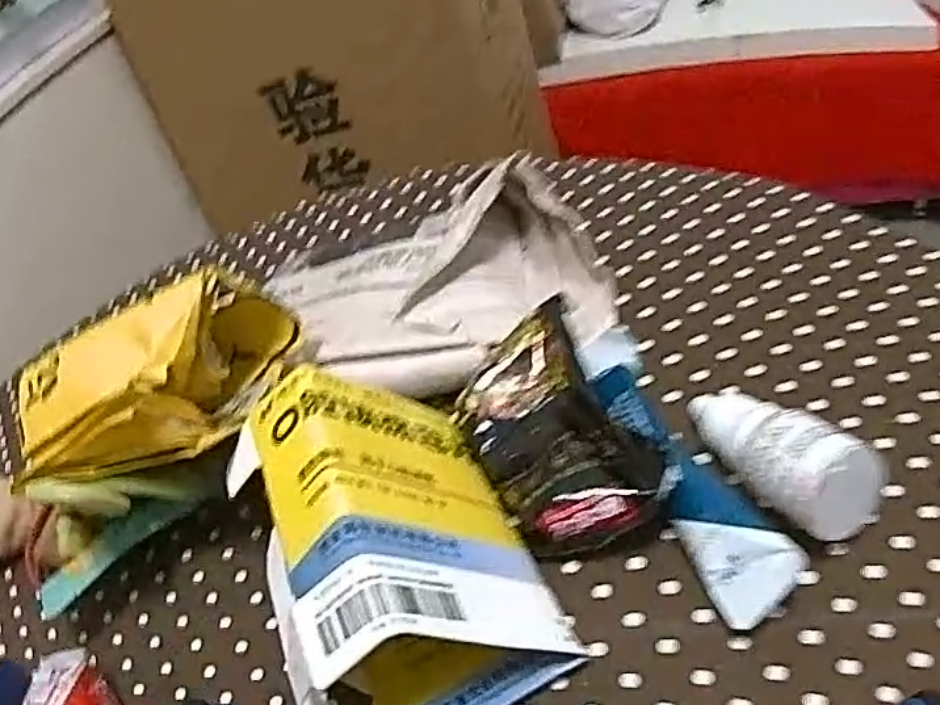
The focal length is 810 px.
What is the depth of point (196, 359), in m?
0.212
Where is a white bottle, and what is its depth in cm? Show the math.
Location: (789, 461)
Edges: (761, 504), (806, 413)
Span in the image = √((806 - 761)² + (504 - 413)²) = 102 px
Real span ≈ 2.5 cm
Distance from the camera = focal length · real span / span in the image = 810 · 2.5 / 102 = 19.9 cm
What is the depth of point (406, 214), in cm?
35.1
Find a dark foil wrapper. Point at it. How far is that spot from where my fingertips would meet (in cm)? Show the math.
Where the fingertips would meet: at (570, 698), depth ≈ 12.9 cm
Dark foil wrapper: at (559, 441), depth ≈ 21.9 cm
Ahead = object depth - fingertip depth = 21.9 - 12.9 = 9.0 cm
Right of the fingertips ≈ -0.2 cm
Down from the fingertips ≈ -4.5 cm
Straight-line distance = √(ahead² + right² + down²) = √(9.0² + (-0.2)² + (-4.5)²) = 10.1 cm
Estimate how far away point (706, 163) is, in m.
1.300
